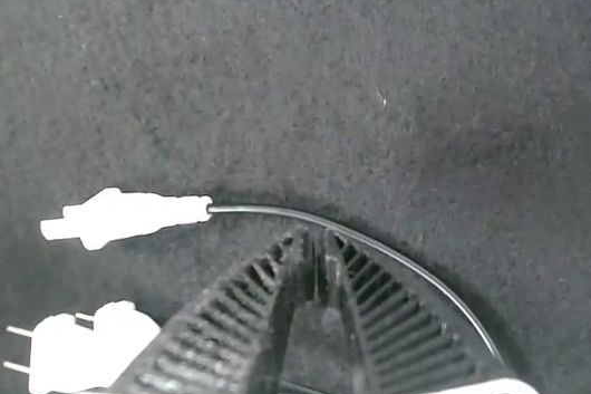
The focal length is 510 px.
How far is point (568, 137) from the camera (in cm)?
15.3
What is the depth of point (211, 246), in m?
0.17
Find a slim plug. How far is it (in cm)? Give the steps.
Position in the image: (124, 218)
Endpoints: (119, 190), (132, 237)
Size in pixels = √((132 - 119)² + (237 - 190)²) = 49 px
True size ≈ 1.7 cm
Distance from the camera = focal length · true size / size in pixels = 510 · 1.7 / 49 = 17.7 cm
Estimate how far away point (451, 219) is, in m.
0.16
